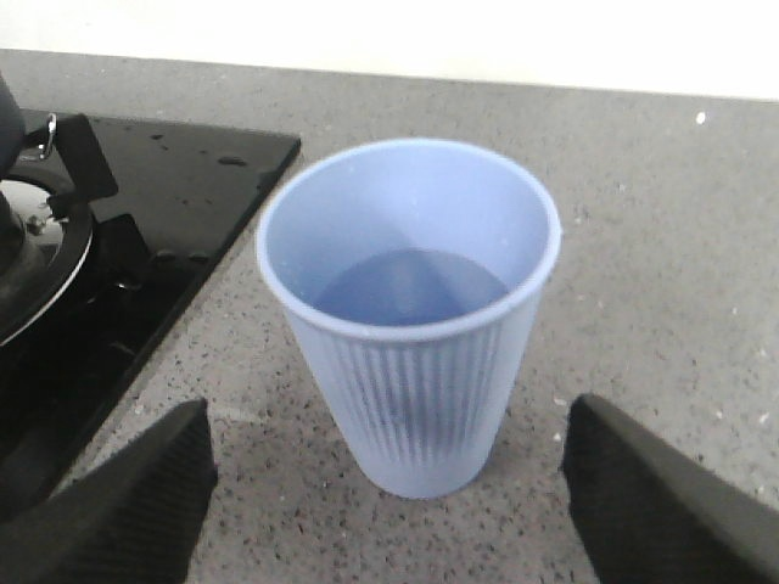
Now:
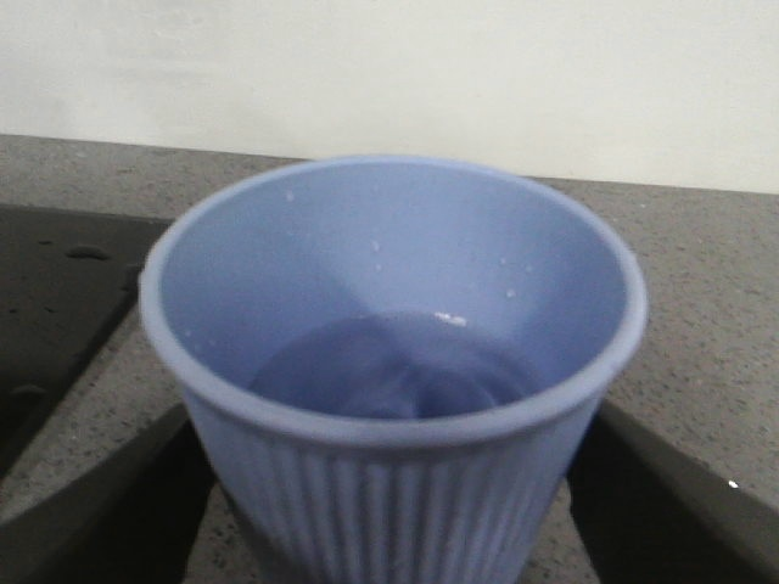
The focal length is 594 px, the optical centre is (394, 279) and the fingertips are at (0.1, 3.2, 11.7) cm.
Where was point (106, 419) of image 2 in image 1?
[247, 276]
